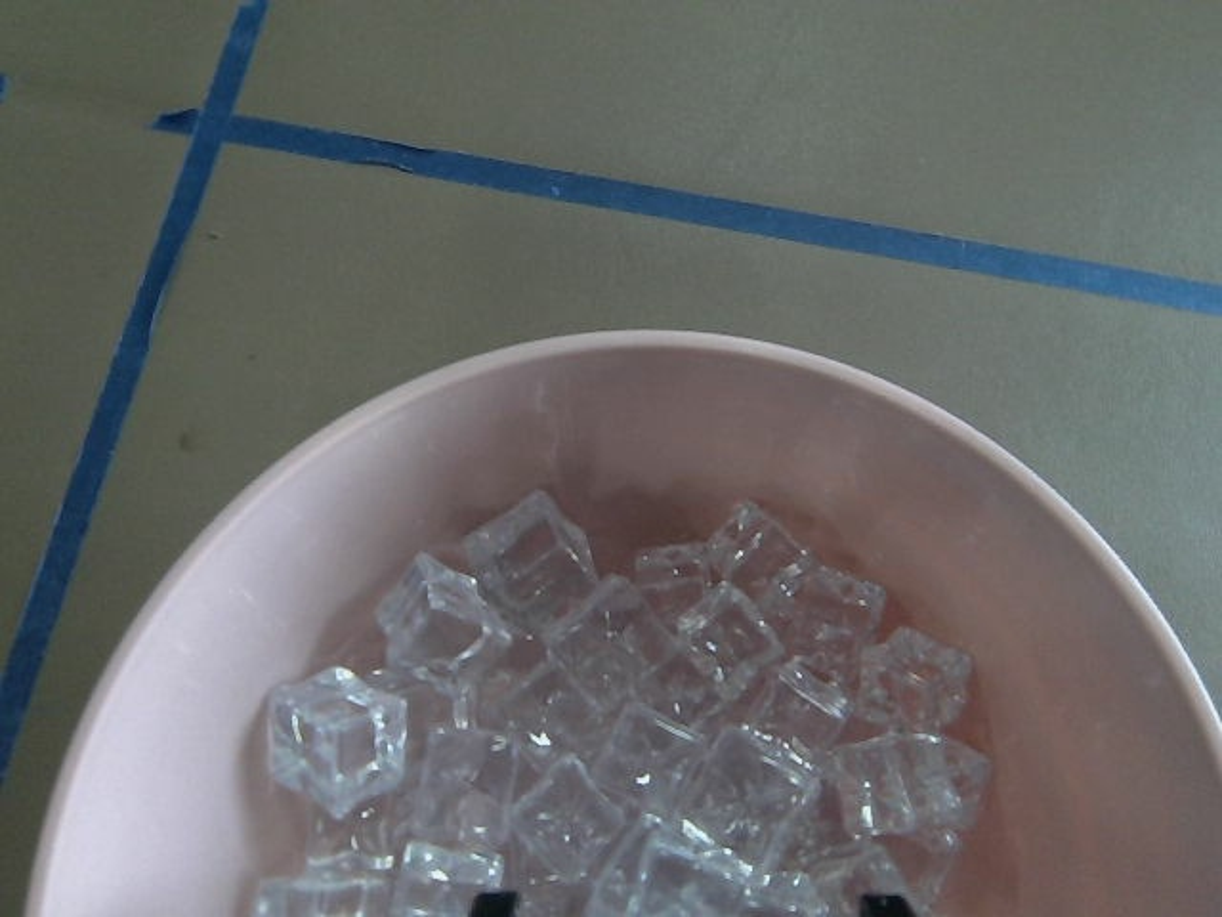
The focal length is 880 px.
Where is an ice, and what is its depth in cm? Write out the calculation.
Position in the image: (337, 730)
Endpoints: (337, 667), (337, 818)
Apparent size = 818 − 667 = 151 px
Physical size ≈ 3.2 cm
Depth = focal length × physical size / apparent size = 880 × 3.2 / 151 = 18.6 cm
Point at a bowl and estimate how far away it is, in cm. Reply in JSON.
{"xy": [646, 430], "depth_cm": 18.9}
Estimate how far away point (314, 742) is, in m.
0.194
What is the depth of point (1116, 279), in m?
0.270
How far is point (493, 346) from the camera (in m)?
0.266
